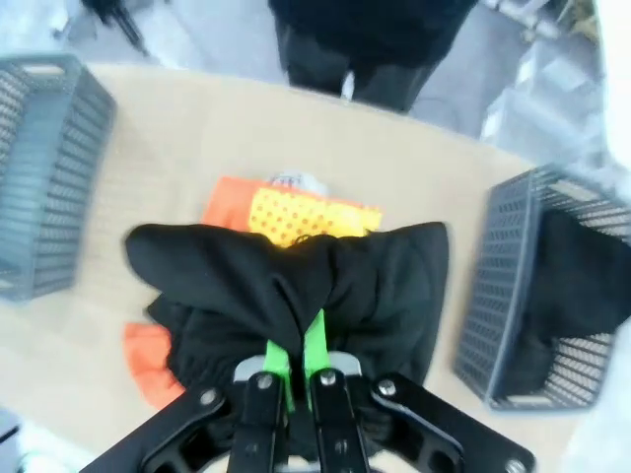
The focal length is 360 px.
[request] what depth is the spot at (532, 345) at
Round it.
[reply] 35 centimetres
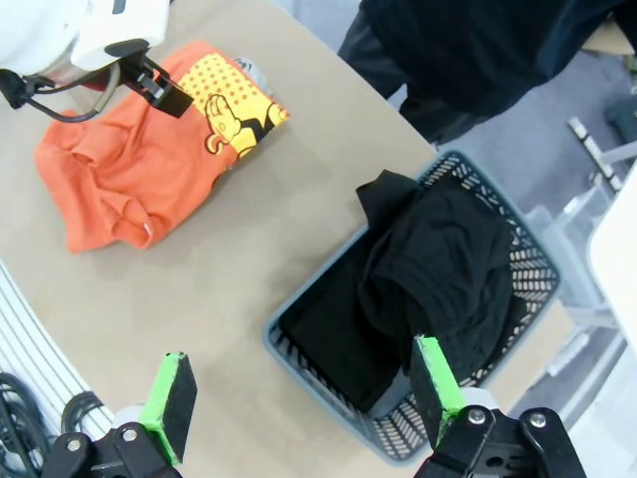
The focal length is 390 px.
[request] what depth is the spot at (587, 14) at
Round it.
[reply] 34 centimetres
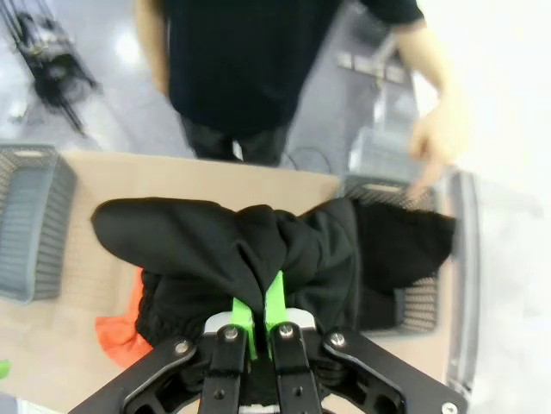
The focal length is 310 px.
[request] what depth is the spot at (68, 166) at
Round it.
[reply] 54 centimetres
